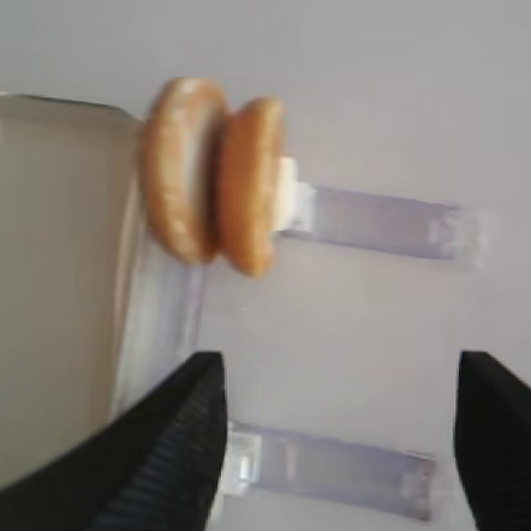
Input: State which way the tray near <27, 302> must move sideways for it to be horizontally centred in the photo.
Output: right
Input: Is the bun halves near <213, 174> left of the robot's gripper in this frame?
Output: yes
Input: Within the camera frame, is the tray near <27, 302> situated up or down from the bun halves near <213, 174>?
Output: down
